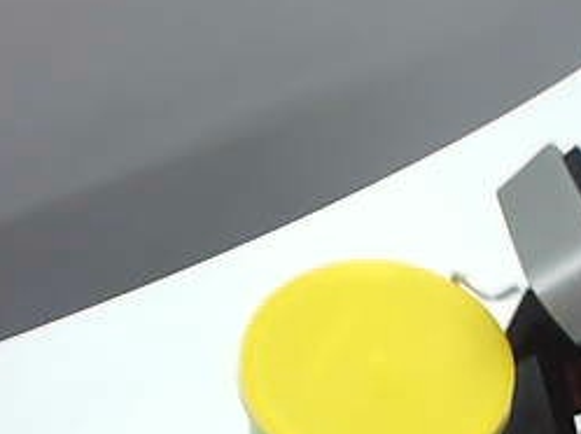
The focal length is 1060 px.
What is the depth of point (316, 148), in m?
1.069
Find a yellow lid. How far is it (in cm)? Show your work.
Location: (374, 365)
Edge pixels: (241, 375), (512, 375)
Apparent size = 512 − 241 = 271 px
Real size ≈ 6.8 cm
Distance from the camera = focal length × real size ÷ apparent size = 1060 × 6.8 ÷ 271 = 26.6 cm
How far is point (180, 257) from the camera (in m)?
1.054
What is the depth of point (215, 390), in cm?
51.0
